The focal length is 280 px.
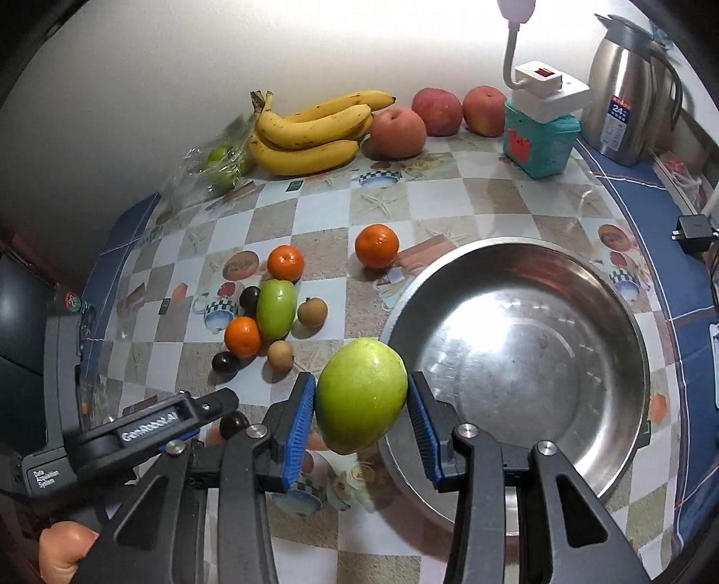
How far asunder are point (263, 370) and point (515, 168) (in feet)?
1.238

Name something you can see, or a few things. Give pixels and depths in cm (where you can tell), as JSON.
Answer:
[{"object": "large green fruit", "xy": [361, 395], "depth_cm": 10.4}, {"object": "steel bowl", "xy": [538, 359], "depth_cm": 18.9}, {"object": "steel thermos", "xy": [629, 90]}, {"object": "black charger", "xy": [693, 227]}]

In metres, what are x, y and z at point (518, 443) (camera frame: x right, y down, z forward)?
(0.123, 0.103, 0.167)

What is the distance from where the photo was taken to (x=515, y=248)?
0.203 meters

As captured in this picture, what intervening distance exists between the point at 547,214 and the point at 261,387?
347 mm

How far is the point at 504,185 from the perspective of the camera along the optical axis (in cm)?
26.7

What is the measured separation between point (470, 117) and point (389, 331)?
33.7cm

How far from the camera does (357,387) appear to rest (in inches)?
4.12

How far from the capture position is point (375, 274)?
257mm

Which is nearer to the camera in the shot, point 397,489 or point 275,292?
point 397,489

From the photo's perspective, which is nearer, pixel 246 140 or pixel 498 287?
pixel 498 287

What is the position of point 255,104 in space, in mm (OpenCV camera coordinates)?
(-154, -307, 307)

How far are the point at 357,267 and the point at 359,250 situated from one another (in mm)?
27

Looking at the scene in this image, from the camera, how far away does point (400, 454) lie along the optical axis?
165 millimetres

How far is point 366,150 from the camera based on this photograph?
1.142 ft

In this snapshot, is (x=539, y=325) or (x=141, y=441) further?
(x=539, y=325)

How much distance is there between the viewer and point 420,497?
143mm

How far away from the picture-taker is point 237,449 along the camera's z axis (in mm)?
68
